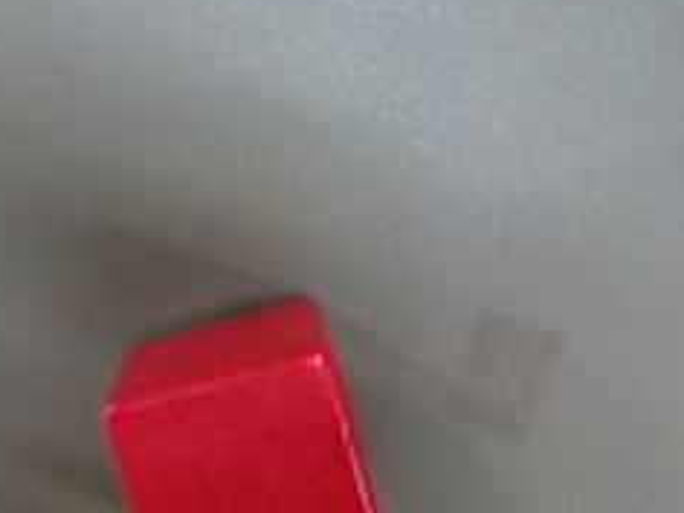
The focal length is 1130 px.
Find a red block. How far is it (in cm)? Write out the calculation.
Position in the image: (227, 421)
Edges: (122, 491), (353, 425)
Apparent size = sqrt((353 - 122)**2 + (491 - 425)**2) = 240 px
Real size ~ 4.9 cm
Distance from the camera = focal length * real size / apparent size = 1130 * 4.9 / 240 = 23.1 cm
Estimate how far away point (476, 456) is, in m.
0.287
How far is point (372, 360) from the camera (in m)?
0.282
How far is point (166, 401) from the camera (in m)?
0.226
